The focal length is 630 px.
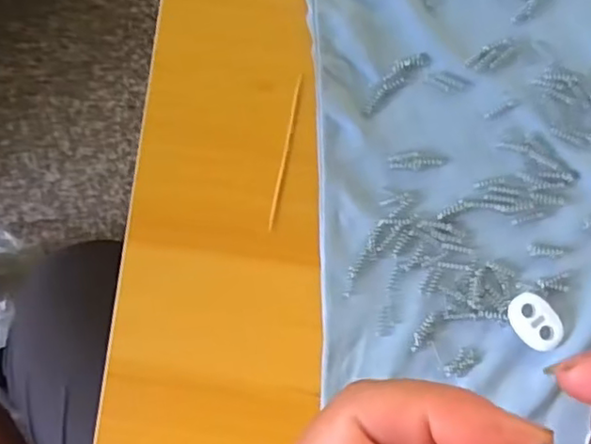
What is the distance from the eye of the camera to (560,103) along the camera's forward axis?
0.768ft

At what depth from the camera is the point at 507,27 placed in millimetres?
240

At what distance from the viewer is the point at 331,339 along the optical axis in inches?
9.30

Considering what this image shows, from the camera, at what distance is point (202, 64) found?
0.845 feet

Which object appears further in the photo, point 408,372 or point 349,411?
point 408,372

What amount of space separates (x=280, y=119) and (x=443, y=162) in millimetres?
66

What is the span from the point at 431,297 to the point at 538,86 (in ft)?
0.292

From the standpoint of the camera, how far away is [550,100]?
0.235 m

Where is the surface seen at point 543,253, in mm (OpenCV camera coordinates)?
(92, 12, 230)

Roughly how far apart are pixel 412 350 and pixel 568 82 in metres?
0.116

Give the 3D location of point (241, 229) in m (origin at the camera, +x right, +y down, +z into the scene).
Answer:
(-0.020, 0.003, 0.247)

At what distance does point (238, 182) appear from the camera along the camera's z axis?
0.250 metres

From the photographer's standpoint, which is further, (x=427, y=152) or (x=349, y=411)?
(x=427, y=152)

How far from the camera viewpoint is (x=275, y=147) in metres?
0.252

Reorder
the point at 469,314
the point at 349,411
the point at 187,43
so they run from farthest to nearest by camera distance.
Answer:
the point at 187,43
the point at 469,314
the point at 349,411

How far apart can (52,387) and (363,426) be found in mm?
276

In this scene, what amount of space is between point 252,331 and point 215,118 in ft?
0.278

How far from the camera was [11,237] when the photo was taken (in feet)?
2.636

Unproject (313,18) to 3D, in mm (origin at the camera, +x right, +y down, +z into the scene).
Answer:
(7, -78, 247)

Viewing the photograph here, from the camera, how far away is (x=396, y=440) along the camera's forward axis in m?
0.131

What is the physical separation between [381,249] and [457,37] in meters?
0.087

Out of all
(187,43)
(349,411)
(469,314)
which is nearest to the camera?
(349,411)
